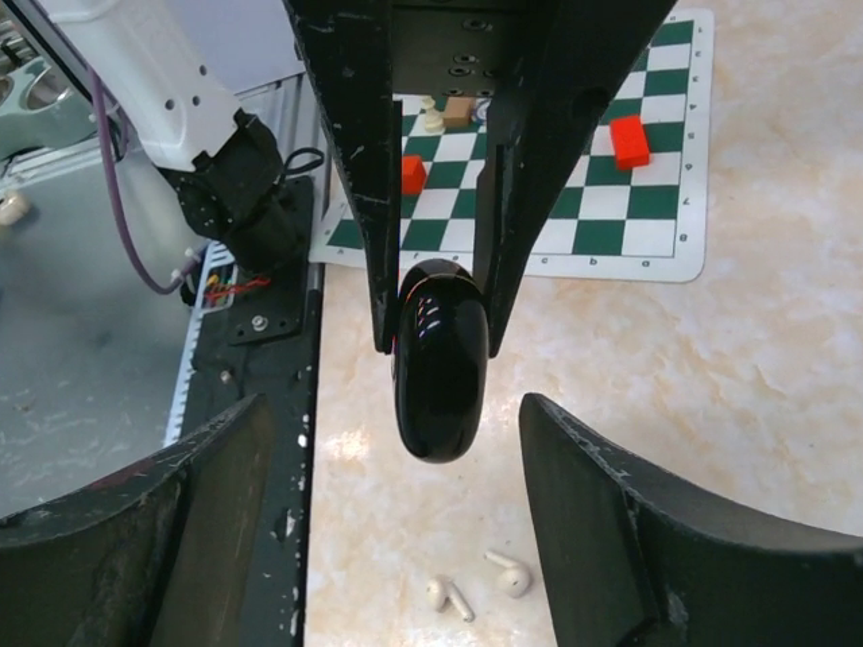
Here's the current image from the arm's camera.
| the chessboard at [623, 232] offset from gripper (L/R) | right 17.0 cm |
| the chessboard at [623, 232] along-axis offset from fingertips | 26.9 cm |
